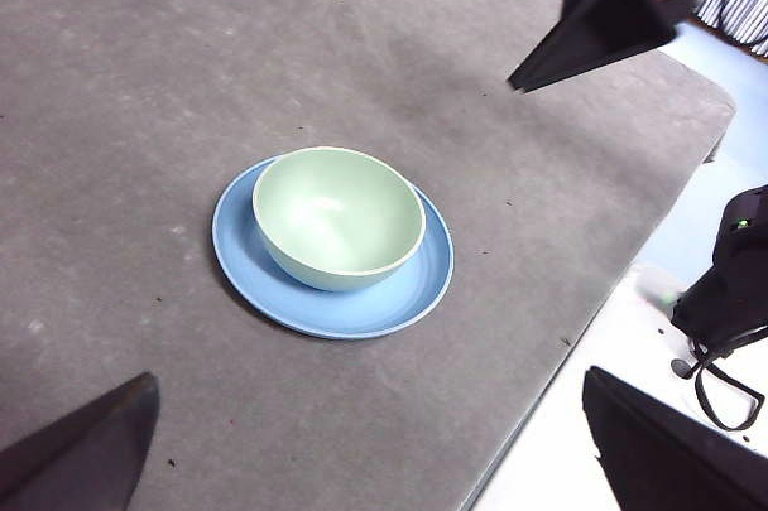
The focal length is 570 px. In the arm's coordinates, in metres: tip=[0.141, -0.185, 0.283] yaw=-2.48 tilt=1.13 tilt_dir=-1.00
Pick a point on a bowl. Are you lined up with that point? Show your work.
Bowl: at (335, 215)
Spot straight below the gripper: below the image
Offset right in the image ≈ 0.012 m
Offset up in the image ≈ 0.310 m
Image right, in the arm's axes = (cos(yaw), sin(yaw)) = (cos(-2.48), sin(-2.48)) = (-0.789, -0.614)
Image up, in the arm's axes = (-sin(yaw), cos(yaw)) = (0.614, -0.789)
Move = offset right * image right + offset up * image up = 0.012 * (-0.789, -0.614) + 0.310 * (0.614, -0.789) = (0.181, -0.252) m
Target = tip + move = (0.141, -0.185) + (0.181, -0.252) = (0.322, -0.437) m
Distance to move = sqrt(0.181^2 + (-0.252)^2) = 0.310 m
Lined up (within 0.02 m)? 0.310 >= 0.02, so no
